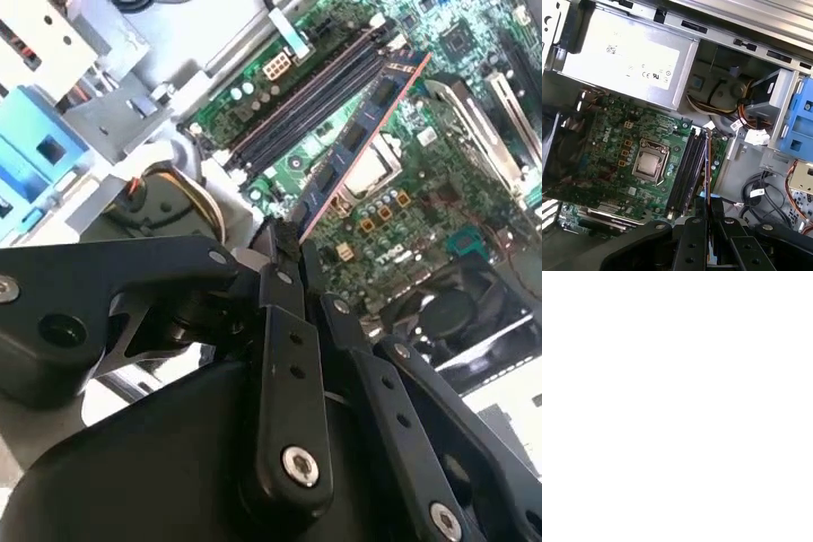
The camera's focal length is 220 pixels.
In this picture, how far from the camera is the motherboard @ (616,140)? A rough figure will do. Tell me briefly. Estimated at 39 cm.
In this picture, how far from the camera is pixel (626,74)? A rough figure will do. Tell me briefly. Estimated at 24 cm.
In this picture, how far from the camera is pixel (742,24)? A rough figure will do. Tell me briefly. Estimated at 22 cm.
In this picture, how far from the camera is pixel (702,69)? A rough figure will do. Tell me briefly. Estimated at 39 cm.
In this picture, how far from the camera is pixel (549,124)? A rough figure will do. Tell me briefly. Estimated at 26 cm.
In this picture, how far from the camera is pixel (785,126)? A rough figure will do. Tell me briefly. Estimated at 23 cm.
